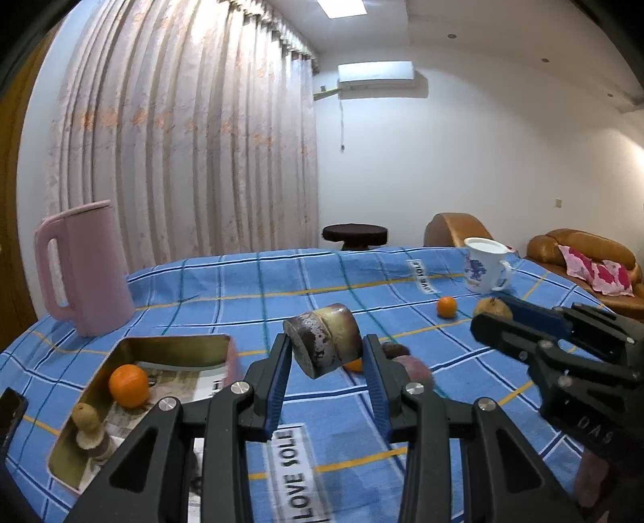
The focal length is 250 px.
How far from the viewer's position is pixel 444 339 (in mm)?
294

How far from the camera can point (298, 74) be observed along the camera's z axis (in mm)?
1844

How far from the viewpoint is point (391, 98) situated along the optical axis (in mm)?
2074

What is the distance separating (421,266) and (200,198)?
1.215m

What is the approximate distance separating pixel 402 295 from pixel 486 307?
31.2 centimetres

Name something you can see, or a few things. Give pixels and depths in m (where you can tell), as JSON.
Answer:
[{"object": "open gold tin", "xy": [177, 342], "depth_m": 0.228}, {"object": "pink jug", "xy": [85, 270]}, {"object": "small brown fruit", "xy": [87, 419]}, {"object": "dark stool", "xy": [354, 233], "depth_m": 2.140}]

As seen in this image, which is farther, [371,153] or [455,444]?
[371,153]

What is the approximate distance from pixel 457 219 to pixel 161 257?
5.676ft

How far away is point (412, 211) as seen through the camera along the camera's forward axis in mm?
2471

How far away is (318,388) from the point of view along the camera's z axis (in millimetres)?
228

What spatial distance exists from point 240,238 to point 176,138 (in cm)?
77.8

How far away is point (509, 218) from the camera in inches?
82.07

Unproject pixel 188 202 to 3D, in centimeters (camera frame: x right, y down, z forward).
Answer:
(-71.2, -39.2, 112.4)

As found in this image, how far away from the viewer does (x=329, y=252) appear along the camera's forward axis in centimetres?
48.6

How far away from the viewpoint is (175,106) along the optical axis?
0.879 meters

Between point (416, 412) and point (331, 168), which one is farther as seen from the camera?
point (331, 168)

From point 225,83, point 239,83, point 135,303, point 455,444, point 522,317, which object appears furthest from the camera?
point 239,83

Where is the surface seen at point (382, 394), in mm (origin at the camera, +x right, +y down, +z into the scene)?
(20, 41, 77)
